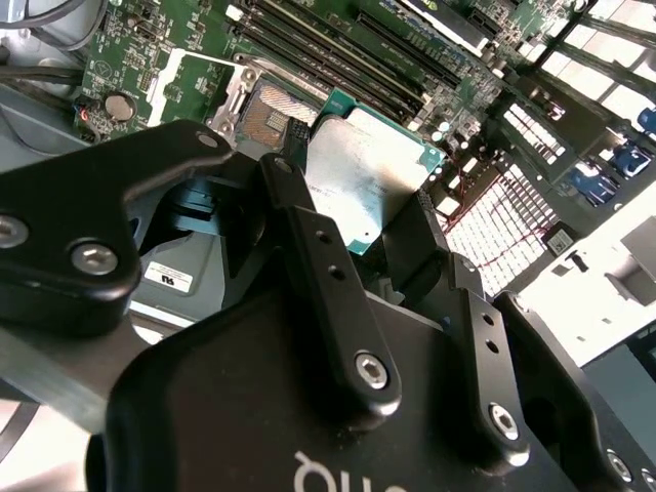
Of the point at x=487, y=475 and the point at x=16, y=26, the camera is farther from the point at x=16, y=26.
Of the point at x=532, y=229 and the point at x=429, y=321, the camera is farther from the point at x=532, y=229.
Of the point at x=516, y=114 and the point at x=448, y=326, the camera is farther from the point at x=516, y=114.
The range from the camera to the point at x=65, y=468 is 37 cm.
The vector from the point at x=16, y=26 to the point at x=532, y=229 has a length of 32 cm.
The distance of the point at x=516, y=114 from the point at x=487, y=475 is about 29 cm.
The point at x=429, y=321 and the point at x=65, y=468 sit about 42 cm from each other.
